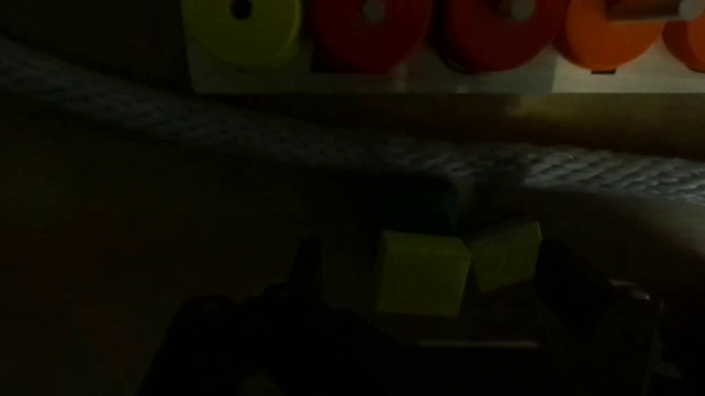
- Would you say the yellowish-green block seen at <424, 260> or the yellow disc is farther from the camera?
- the yellowish-green block
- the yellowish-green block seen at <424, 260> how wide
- 32 mm
